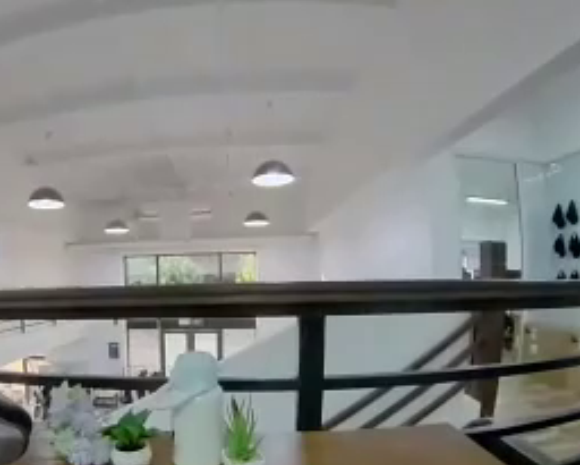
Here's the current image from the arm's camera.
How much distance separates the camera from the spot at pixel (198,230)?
6113 mm

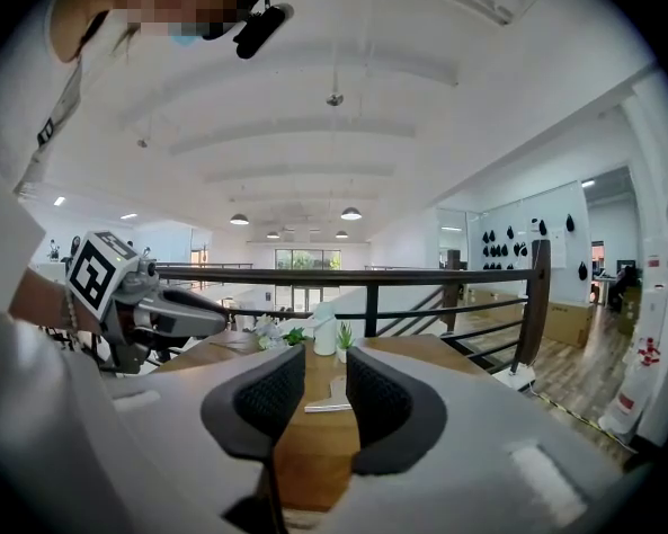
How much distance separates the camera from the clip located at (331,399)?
327 mm

